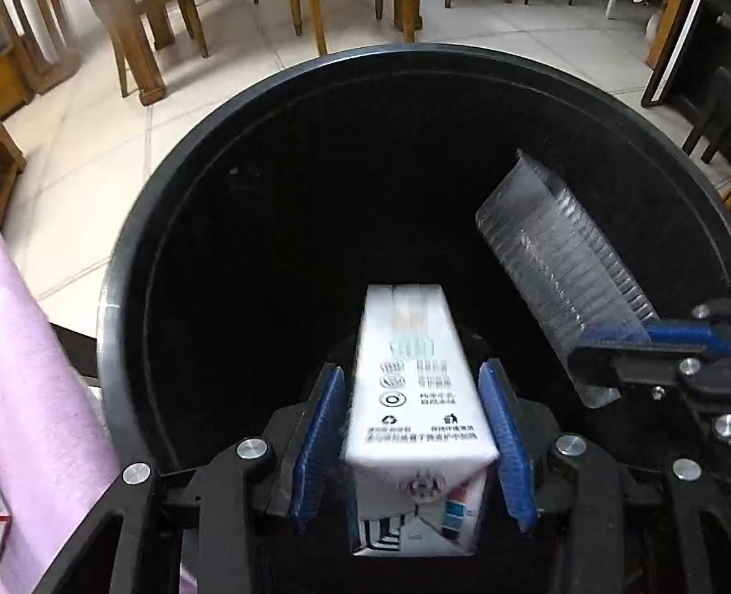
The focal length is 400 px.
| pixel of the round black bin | (421, 57) |
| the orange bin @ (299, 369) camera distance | No orange bin in this image |
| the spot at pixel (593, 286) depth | 136 mm |
